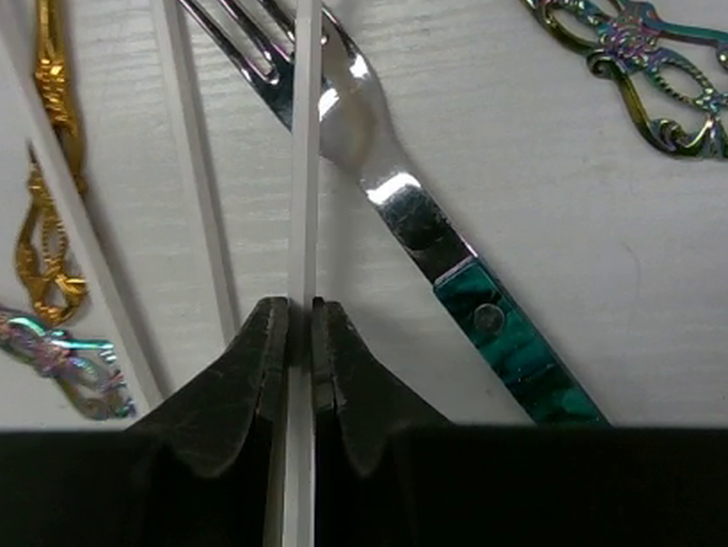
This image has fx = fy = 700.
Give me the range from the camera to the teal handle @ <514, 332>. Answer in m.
The teal handle @ <514, 332> sits about 0.150 meters away.
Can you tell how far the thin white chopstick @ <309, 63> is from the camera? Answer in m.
Approximately 0.150 meters.
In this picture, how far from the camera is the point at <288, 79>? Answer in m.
I'd say 0.154 meters.
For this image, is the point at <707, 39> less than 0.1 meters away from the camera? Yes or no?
no
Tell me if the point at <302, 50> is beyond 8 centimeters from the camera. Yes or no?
yes
